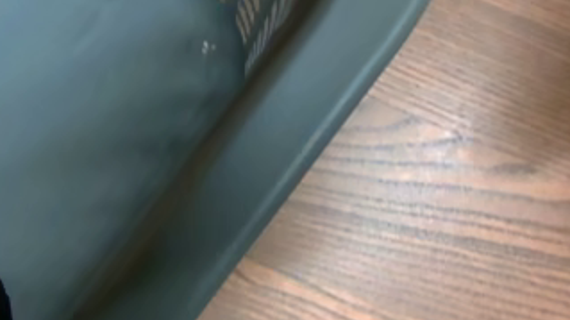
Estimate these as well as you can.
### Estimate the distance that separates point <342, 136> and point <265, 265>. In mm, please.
Roughly 95 mm in a straight line.

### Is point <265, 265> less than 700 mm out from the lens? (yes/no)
Yes

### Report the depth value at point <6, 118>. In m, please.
It's about 0.363 m away.

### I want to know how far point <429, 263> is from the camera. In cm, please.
It's 37.8 cm away.

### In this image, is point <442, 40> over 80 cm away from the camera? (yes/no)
No

